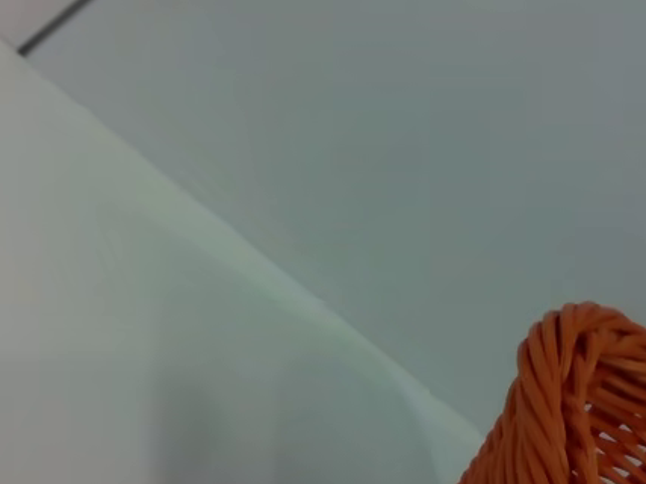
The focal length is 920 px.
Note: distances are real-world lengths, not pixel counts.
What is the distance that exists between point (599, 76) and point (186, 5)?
7.22 inches

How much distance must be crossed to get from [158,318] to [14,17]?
0.128 metres

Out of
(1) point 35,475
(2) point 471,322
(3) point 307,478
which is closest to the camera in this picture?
(1) point 35,475

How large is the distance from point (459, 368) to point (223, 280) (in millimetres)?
200

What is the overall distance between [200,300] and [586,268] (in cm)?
22.9

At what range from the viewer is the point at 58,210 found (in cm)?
33.4

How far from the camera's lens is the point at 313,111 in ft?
1.337

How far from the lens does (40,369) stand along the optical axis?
279 millimetres

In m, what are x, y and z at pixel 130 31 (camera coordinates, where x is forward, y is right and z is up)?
(0.369, -0.076, 0.083)

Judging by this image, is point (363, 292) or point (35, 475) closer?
point (35, 475)

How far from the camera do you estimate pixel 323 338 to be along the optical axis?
18.58 inches

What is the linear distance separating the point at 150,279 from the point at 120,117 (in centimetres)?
7.8

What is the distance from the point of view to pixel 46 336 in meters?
0.291

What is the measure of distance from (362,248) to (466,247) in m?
0.056

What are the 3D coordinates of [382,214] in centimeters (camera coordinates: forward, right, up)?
(45.6, 2.9, 1.4)

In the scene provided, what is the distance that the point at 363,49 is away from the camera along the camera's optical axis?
389 mm

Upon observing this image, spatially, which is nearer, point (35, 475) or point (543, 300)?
point (35, 475)

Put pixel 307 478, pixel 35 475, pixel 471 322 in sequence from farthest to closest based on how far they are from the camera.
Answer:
pixel 471 322, pixel 307 478, pixel 35 475

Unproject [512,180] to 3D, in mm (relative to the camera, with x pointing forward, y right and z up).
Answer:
(452, 92, 30)

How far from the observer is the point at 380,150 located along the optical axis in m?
0.428

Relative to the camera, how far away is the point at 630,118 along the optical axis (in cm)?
43.3

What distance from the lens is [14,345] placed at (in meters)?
0.276
